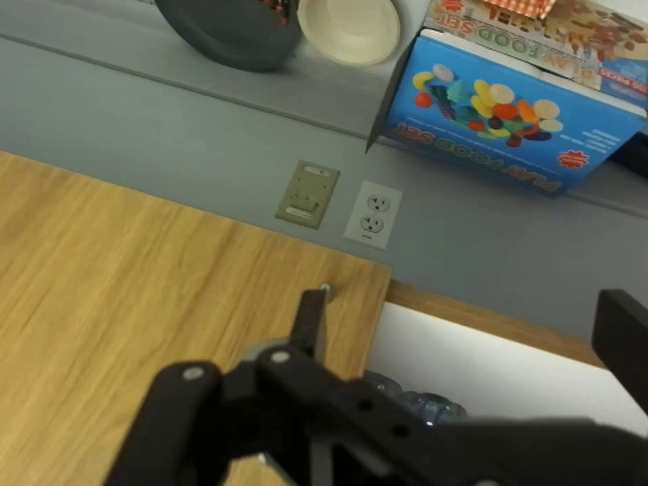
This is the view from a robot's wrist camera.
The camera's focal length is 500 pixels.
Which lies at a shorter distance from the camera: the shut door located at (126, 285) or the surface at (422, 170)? shut door located at (126, 285)
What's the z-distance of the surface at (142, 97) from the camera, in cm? 89.9
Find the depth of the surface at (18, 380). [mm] 308
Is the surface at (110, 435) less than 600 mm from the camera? yes
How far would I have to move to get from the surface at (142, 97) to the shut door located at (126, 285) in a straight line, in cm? 66.6
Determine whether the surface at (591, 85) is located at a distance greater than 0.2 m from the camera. yes
